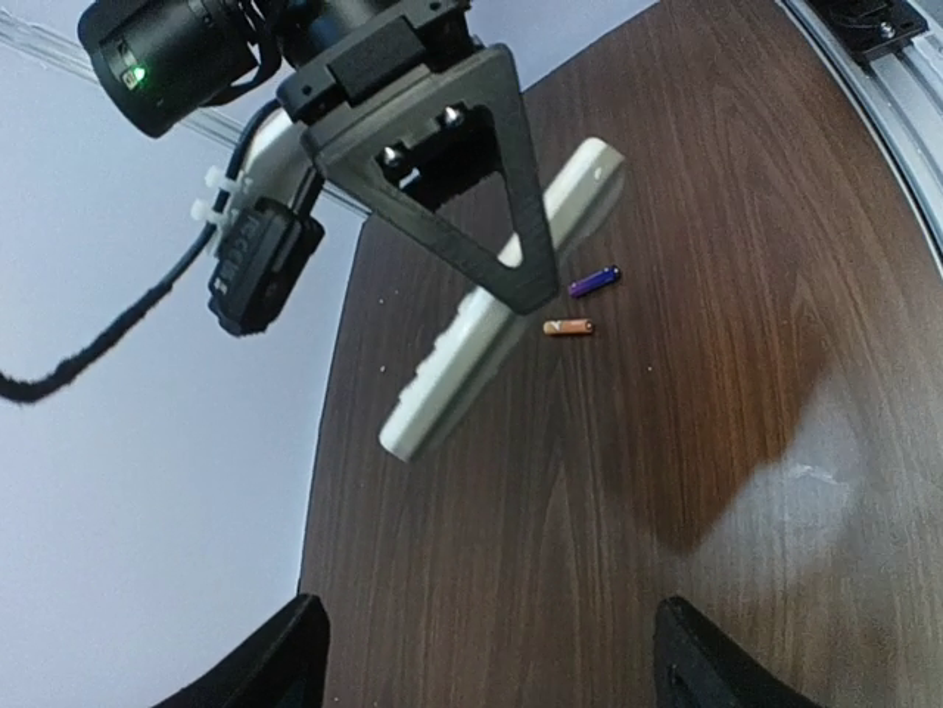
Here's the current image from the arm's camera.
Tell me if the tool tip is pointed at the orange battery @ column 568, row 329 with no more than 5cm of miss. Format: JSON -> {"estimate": false}
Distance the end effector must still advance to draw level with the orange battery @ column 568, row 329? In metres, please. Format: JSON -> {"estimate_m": 0.287}
